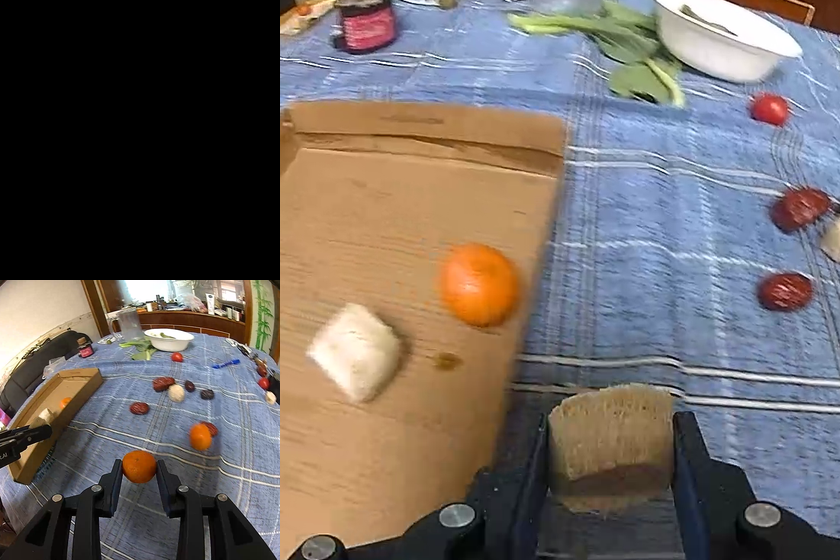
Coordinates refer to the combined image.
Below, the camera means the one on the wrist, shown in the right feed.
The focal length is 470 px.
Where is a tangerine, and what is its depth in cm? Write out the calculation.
Position in the image: (479, 285)
Opposite edges: (479, 243), (479, 328)
Size in pixels = 328 − 243 = 85 px
True size ≈ 3.7 cm
Distance from the camera = focal length × true size / size in pixels = 470 × 3.7 / 85 = 20.5 cm
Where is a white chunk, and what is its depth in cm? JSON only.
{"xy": [354, 352], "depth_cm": 16.2}
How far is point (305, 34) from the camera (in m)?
0.370
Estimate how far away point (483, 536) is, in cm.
7.5
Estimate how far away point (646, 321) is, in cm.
22.7
